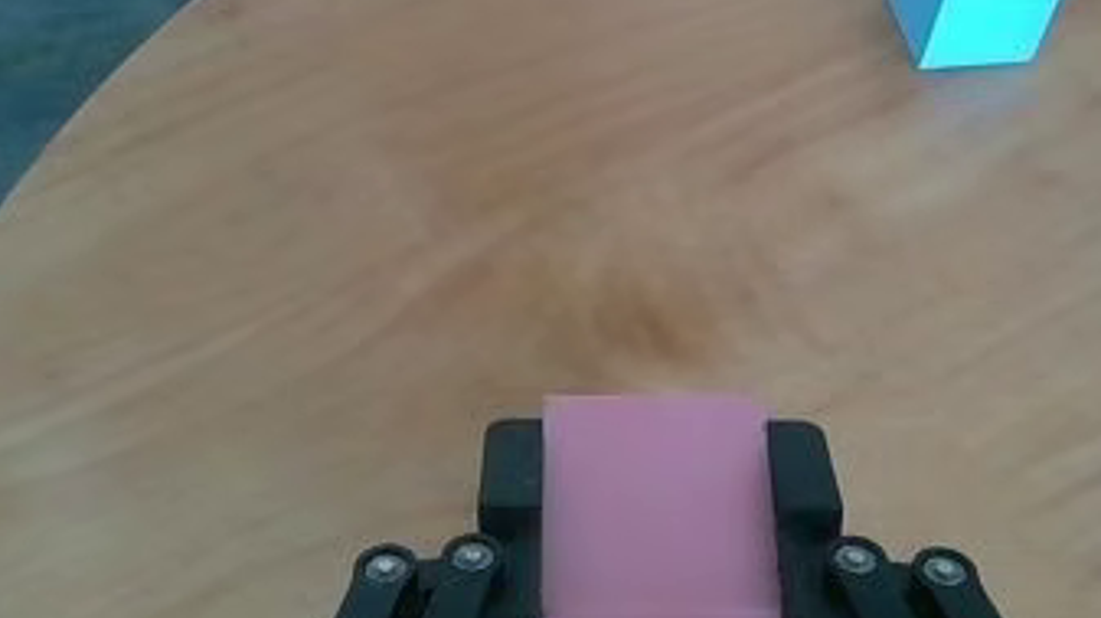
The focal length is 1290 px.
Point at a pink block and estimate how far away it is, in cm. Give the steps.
Pixel: (658, 557)
Edges: (543, 539), (772, 539)
Size in the image = 772 - 543 = 229 px
Actual size: about 2.8 cm
Depth = focal length * actual size / size in the image = 1290 * 2.8 / 229 = 15.8 cm
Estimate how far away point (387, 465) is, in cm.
24.4
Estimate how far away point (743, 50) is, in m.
0.32
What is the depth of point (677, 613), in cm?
15.0
